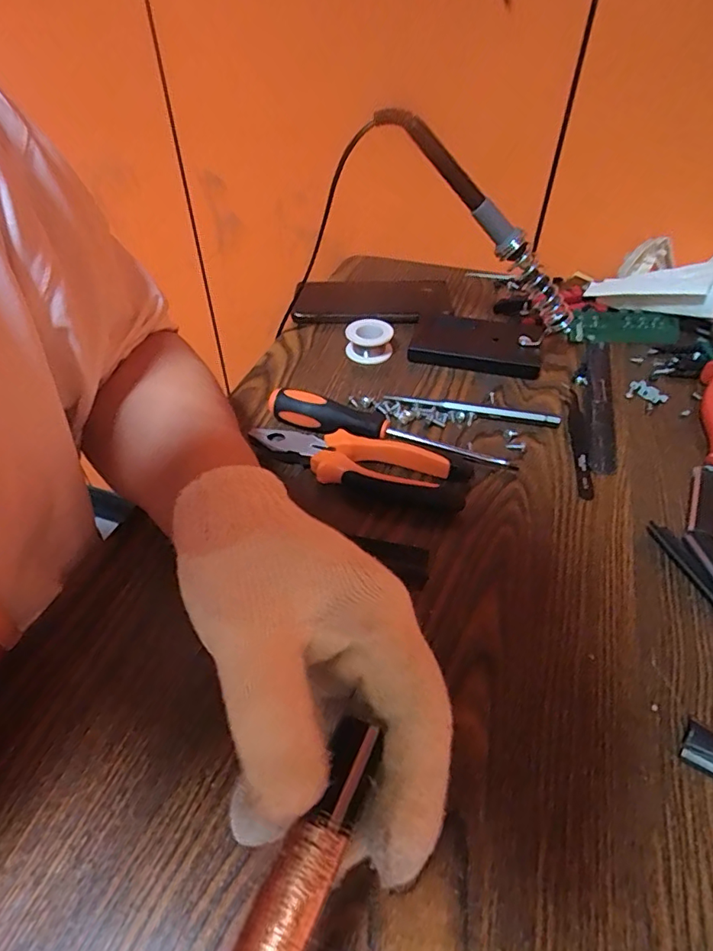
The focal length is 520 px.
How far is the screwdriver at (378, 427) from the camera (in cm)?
38.8
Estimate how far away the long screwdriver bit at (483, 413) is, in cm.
41.9
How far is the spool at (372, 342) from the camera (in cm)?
48.7
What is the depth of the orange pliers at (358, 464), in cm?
36.8
